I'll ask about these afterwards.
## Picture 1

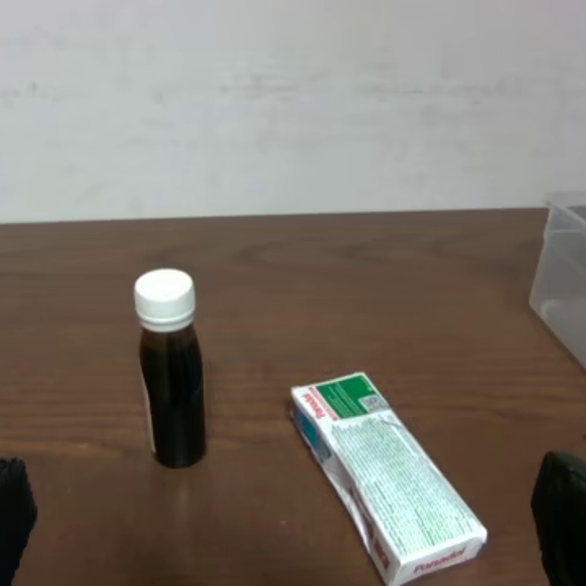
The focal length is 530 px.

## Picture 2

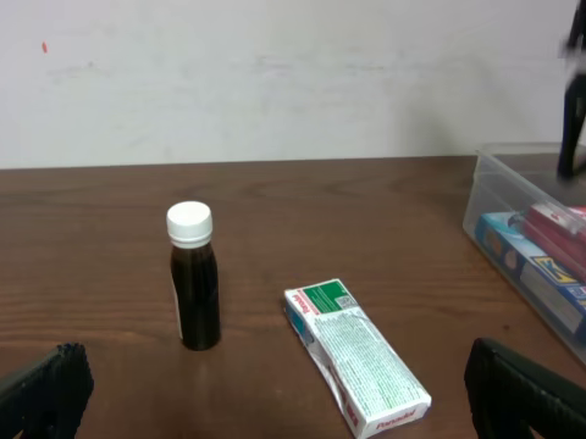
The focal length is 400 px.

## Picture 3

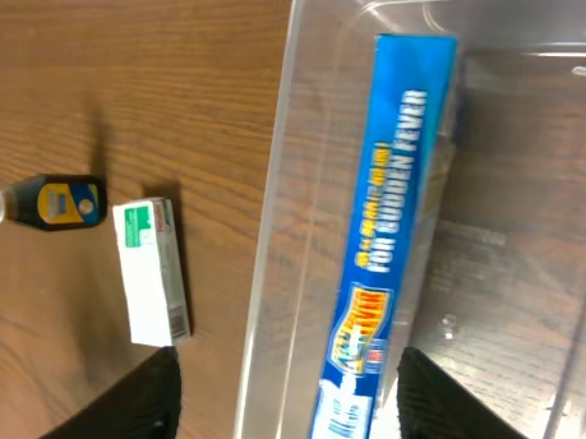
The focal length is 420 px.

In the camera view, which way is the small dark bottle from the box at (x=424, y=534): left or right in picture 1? Left.
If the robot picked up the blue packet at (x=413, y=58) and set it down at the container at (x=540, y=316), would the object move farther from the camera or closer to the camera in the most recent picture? Farther.
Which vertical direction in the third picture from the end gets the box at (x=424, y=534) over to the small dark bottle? Up.
